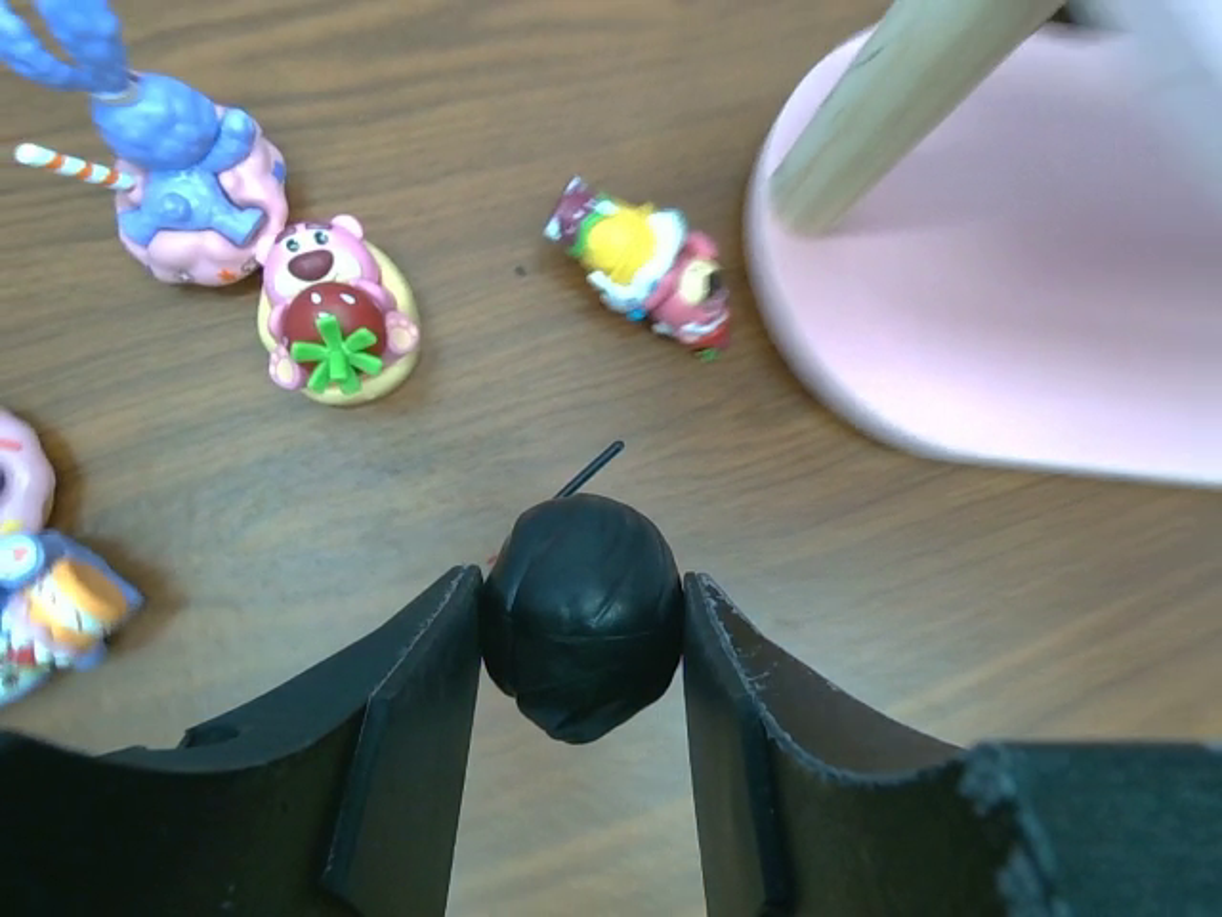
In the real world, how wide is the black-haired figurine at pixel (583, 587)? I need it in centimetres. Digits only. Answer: 4.0
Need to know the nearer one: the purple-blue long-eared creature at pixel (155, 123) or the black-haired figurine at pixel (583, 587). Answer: black-haired figurine
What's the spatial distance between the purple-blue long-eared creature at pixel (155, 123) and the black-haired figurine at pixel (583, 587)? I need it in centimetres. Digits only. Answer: 20.6
